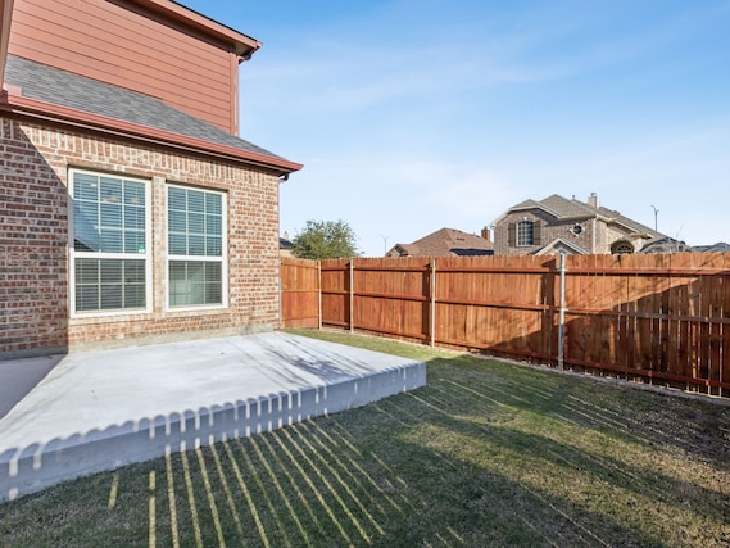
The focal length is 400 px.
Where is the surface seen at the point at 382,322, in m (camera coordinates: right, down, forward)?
(0.44, 1.20, 9.80)

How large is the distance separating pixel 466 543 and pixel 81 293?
5.46 metres

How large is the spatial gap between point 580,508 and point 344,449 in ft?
5.60

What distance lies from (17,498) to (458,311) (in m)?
7.11

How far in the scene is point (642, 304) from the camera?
5.90 metres

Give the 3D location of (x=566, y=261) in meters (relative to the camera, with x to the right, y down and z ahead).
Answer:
(3.36, -0.21, 6.65)

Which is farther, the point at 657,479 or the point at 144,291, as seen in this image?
the point at 144,291

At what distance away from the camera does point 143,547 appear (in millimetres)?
2035

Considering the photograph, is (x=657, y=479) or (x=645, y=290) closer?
(x=657, y=479)

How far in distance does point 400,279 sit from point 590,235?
899 inches

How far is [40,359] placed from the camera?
4.80 meters

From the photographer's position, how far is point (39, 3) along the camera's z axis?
267 inches

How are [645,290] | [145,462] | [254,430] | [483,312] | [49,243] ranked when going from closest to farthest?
1. [145,462]
2. [254,430]
3. [49,243]
4. [645,290]
5. [483,312]

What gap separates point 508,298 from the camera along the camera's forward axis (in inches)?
293

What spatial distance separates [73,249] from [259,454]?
404 centimetres

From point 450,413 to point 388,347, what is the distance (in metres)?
4.07

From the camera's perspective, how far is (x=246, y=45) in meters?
9.10

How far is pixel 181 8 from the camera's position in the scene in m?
8.03

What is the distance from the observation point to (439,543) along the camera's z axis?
2162 mm

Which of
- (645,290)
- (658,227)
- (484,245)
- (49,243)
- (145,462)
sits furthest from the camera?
(484,245)

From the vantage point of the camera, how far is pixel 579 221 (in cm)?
2759

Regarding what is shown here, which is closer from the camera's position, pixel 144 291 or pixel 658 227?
pixel 144 291

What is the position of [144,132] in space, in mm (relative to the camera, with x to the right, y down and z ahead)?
(-3095, -1978, 5563)
